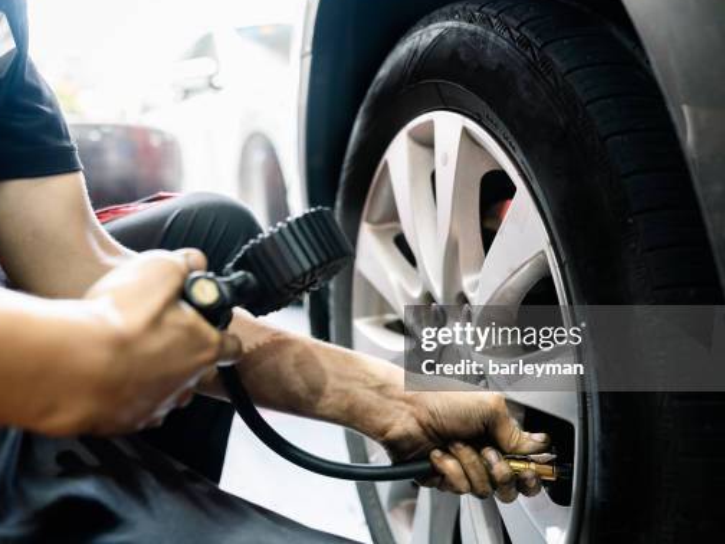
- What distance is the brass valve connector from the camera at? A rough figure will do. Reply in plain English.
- Maybe 1.02 meters.
